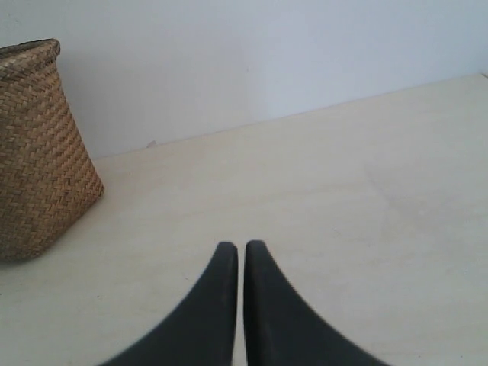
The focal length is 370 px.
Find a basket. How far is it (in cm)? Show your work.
Pixel: (38, 152)
Opposite edges: (52, 39), (52, 245)
Apparent span = 245 − 39 = 206 px
Physical span ≈ 27.9 cm
Depth = focal length × physical span / apparent span = 370 × 27.9 / 206 = 50.1 cm
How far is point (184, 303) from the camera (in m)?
0.080
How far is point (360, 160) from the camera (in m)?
0.514
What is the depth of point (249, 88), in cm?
67.6
